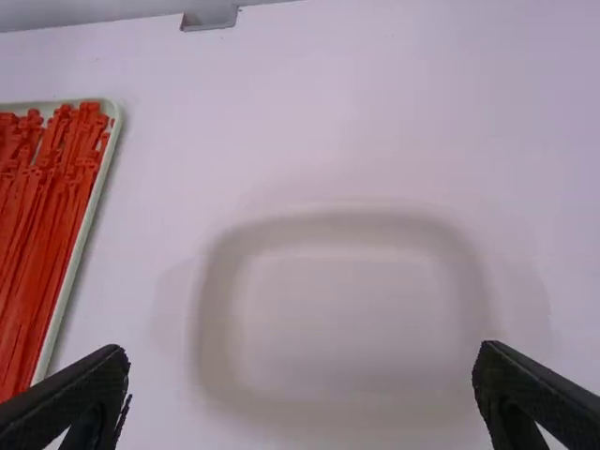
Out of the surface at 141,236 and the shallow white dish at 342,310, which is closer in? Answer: the shallow white dish at 342,310
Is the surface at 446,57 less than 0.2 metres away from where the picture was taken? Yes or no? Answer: no
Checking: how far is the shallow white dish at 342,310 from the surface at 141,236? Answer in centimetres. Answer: 18.1 centimetres
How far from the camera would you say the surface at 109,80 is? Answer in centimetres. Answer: 39.4 centimetres
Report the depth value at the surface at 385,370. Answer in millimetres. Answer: 238 millimetres
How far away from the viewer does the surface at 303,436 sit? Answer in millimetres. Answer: 223 millimetres
